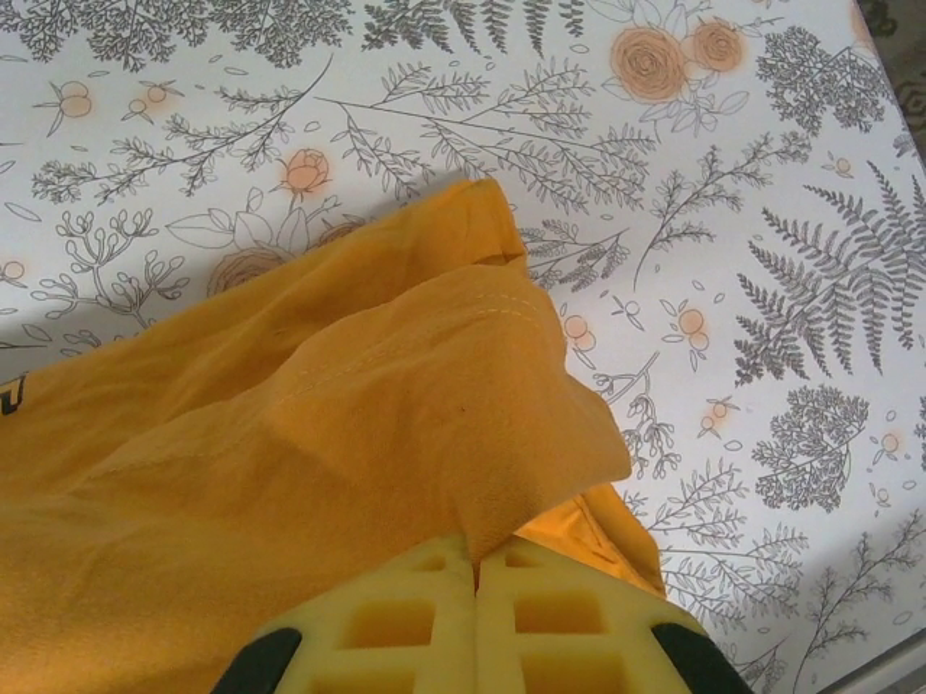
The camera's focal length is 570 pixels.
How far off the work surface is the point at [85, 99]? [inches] 0.0 in.
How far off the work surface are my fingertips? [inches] 5.5 in.
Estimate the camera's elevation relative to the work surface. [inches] 9.3 in.
